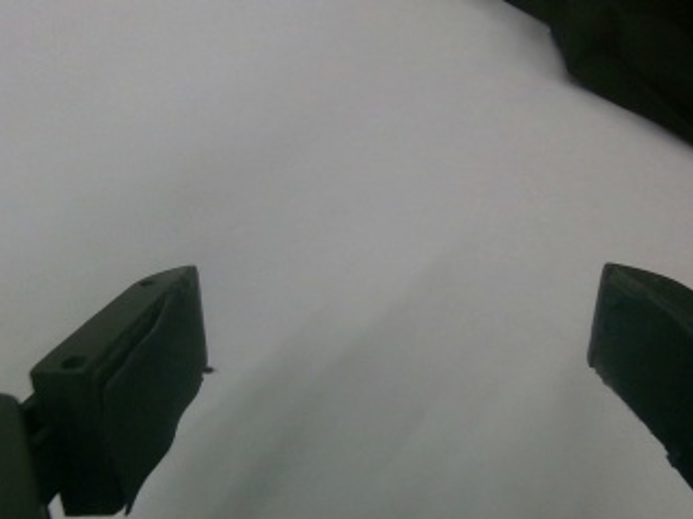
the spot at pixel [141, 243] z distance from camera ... 151 mm
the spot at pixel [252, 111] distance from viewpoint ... 185 mm
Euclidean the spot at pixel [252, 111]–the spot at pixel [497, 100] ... 103 mm
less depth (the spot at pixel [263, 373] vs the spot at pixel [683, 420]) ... The spot at pixel [683, 420]
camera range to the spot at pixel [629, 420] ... 135 mm
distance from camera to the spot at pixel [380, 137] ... 183 mm
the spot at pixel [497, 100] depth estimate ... 200 mm
